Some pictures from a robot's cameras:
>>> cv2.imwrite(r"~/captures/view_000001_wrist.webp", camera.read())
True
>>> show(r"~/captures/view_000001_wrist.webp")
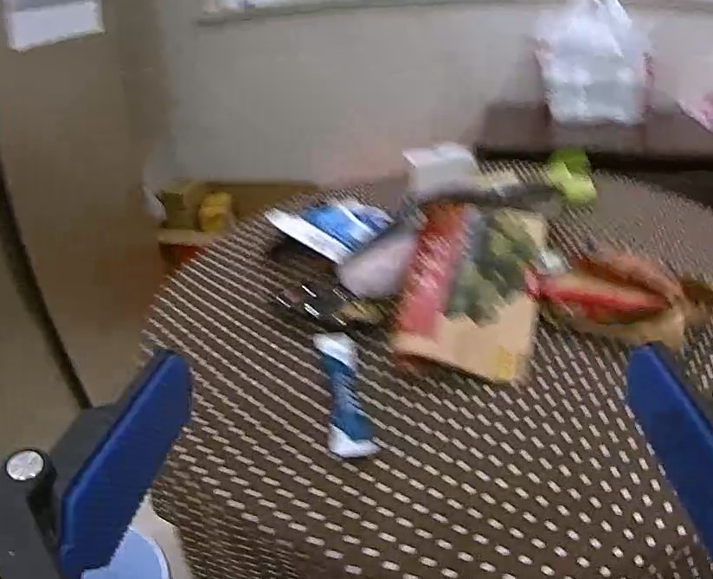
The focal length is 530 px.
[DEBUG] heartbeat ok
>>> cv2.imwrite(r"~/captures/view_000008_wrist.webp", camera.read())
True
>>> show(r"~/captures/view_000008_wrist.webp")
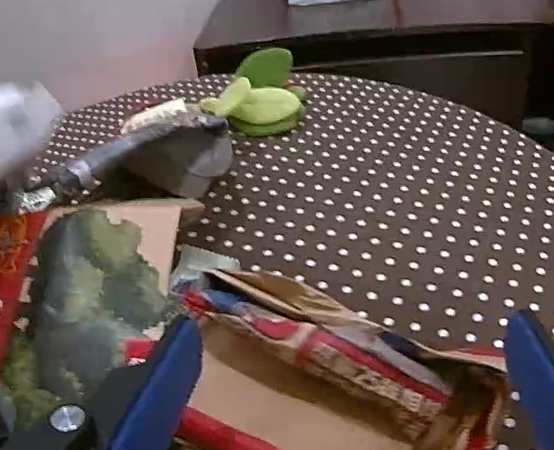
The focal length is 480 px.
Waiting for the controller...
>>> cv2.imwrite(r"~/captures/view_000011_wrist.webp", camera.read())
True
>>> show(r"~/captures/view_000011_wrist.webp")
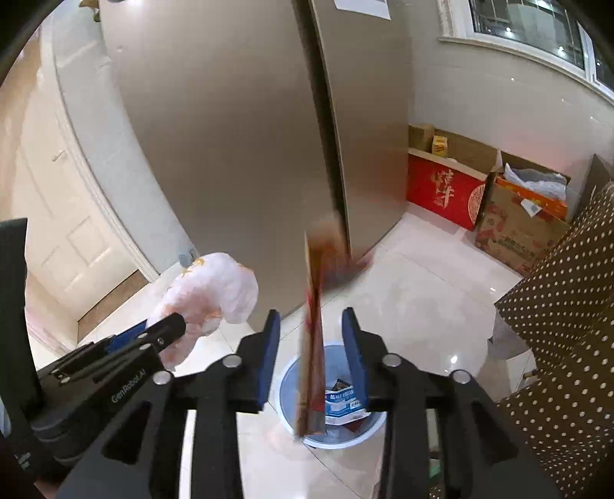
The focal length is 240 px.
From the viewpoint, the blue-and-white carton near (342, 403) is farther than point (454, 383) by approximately 47.3 cm.
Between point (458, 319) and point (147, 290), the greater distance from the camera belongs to point (147, 290).
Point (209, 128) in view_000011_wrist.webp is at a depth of 37.7 cm.
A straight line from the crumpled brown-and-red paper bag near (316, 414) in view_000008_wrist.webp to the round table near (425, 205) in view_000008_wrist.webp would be 15.0 cm long.
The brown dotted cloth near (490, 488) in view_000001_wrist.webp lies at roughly 25.2 cm from the camera.
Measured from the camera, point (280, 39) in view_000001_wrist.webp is 136.9 cm away.
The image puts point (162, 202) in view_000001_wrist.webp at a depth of 154.2 cm.
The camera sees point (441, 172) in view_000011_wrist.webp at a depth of 93.3 cm.
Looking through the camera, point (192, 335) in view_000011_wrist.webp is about 15.2 cm away.
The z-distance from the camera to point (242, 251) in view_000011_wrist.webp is 58.5 cm.
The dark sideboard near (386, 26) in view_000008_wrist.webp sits 70.8 cm from the camera.
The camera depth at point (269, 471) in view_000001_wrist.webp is 27.9 cm.
